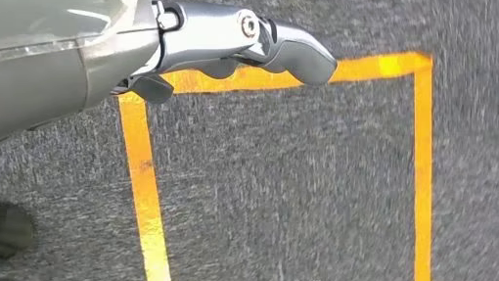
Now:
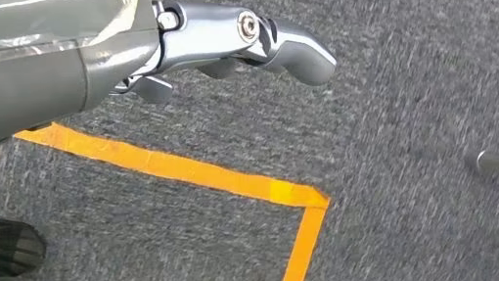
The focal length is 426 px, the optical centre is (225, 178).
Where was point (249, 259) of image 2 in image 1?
moved
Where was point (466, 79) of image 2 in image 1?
out of view
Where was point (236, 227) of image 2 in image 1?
moved
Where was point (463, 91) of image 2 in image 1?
out of view
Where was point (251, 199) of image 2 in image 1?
moved
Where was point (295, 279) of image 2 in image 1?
moved
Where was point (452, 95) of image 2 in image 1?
out of view
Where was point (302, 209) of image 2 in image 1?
moved
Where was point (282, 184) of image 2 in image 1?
moved
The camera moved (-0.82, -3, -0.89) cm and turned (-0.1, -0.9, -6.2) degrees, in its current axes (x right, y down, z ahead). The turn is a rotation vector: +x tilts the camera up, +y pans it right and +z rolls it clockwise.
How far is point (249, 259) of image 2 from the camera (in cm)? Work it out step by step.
Match in image 1: it moved, so can't triangulate
Depth ≈ 3.5 cm
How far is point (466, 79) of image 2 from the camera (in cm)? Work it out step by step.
Match in image 1: out of view, so can't triangulate
Depth ≈ 3.5 cm
